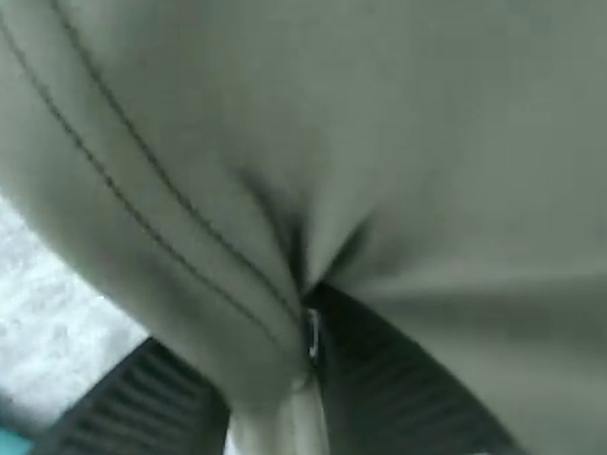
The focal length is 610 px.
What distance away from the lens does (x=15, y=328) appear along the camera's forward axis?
126 millimetres

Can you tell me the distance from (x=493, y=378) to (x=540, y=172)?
0.158 ft

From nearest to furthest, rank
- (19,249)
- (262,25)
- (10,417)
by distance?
(262,25) < (19,249) < (10,417)

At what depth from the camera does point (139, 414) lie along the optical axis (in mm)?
95

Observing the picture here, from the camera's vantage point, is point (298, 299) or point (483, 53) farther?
point (298, 299)

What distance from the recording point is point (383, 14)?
92 millimetres

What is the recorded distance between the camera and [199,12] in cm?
9.0

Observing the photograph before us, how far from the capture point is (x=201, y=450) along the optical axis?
92mm

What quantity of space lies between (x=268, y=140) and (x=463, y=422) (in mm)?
53

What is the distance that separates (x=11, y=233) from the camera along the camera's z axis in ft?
0.369

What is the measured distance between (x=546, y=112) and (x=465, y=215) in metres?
0.023

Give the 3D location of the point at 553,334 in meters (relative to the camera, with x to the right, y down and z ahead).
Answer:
(0.052, 0.022, 0.130)

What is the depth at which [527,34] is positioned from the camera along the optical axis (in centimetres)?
9.7

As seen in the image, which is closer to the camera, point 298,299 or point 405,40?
point 405,40

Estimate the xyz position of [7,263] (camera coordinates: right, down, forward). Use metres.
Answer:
(-0.055, 0.007, 0.116)

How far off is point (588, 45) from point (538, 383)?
7.3 cm

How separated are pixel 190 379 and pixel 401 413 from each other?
1.38 inches

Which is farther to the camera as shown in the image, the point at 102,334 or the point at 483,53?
the point at 102,334

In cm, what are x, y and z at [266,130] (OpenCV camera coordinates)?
(-0.6, -1.6, 10.2)

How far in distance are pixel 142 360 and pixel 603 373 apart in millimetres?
97

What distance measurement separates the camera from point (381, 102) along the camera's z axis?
0.099m

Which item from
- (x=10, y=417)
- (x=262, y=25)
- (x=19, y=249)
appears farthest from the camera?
(x=10, y=417)

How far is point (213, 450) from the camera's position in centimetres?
10.0
